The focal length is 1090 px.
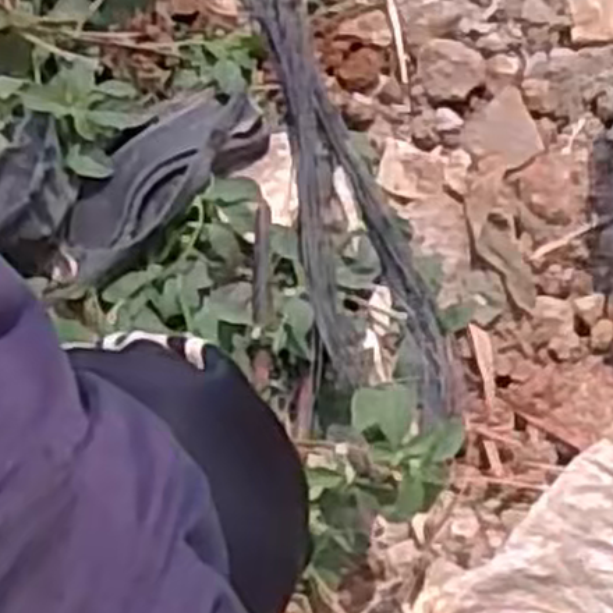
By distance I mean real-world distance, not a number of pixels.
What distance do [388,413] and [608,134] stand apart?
33.8 centimetres

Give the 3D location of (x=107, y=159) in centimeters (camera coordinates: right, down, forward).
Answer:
(-15.1, -11.3, 83.7)

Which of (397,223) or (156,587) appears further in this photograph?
(397,223)

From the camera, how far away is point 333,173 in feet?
2.69

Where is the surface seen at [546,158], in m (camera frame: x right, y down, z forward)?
(0.186, -0.115, 0.832)

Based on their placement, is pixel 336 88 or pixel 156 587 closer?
pixel 156 587

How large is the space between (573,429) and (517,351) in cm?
7.3

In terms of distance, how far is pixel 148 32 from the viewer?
91.4cm

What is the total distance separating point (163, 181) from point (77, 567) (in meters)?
0.54

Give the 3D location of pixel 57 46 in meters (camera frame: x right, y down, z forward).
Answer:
(-0.199, -0.209, 0.873)

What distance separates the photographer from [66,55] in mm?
871

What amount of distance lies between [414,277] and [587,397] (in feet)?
0.49

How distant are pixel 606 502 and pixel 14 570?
47.3 centimetres

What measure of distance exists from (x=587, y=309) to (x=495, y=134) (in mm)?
165

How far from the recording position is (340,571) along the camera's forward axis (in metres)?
0.71

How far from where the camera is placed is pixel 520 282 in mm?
795

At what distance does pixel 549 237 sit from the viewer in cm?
80.5

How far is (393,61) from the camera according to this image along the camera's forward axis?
88.6 cm

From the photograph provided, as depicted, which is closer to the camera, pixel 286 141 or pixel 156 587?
pixel 156 587

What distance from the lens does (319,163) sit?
2.711 feet

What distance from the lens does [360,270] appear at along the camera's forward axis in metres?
0.80
